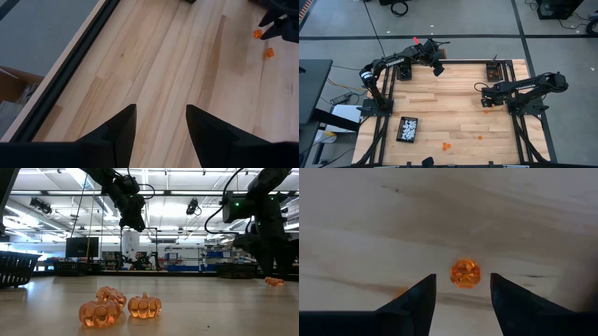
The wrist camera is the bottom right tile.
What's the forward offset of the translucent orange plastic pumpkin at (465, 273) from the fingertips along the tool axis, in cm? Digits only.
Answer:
0.5
